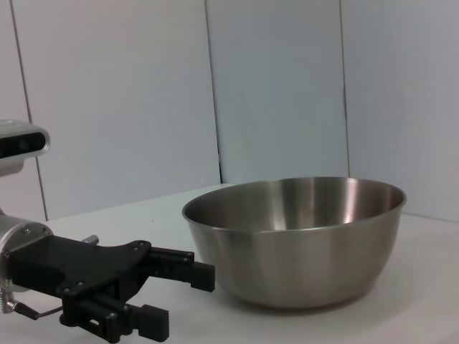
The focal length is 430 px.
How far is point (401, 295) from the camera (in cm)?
41.5
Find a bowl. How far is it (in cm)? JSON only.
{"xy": [295, 240], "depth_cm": 34.7}
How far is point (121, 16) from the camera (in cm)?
89.0
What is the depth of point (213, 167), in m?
1.054
